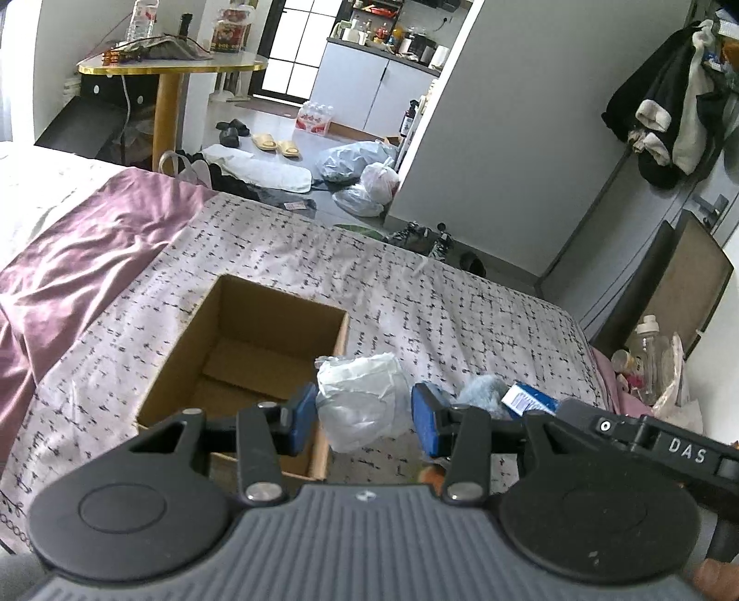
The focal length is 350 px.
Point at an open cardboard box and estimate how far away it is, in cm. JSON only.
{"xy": [240, 352], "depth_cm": 38.6}
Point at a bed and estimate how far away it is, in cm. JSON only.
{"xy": [462, 296], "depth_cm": 62.3}
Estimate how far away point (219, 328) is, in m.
0.384
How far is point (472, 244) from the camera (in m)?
1.625
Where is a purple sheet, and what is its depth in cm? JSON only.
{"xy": [83, 259], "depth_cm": 40.1}
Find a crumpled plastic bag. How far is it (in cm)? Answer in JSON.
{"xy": [360, 402], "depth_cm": 13.5}
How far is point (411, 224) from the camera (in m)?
1.486
